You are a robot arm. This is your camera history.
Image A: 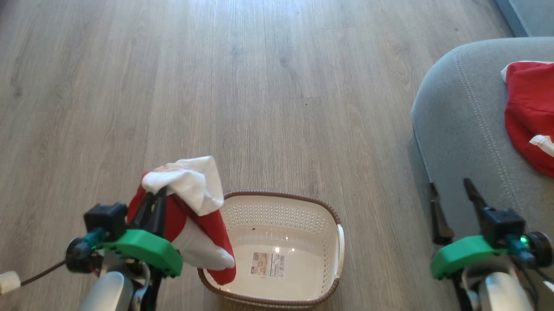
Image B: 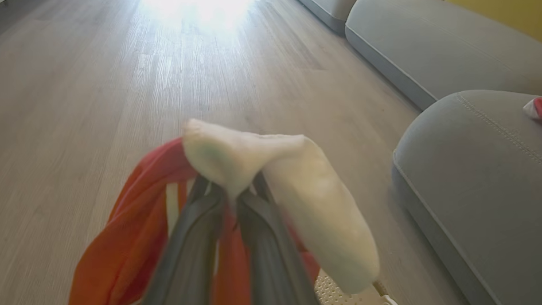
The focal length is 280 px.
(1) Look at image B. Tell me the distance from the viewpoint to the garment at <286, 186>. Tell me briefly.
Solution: 9.3 cm from the camera.
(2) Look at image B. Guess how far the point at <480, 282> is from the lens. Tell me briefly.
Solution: Approximately 57.5 cm.
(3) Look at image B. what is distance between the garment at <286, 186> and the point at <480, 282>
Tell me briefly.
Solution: 65.7 cm or so.
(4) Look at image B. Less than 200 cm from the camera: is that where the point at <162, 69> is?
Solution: Yes
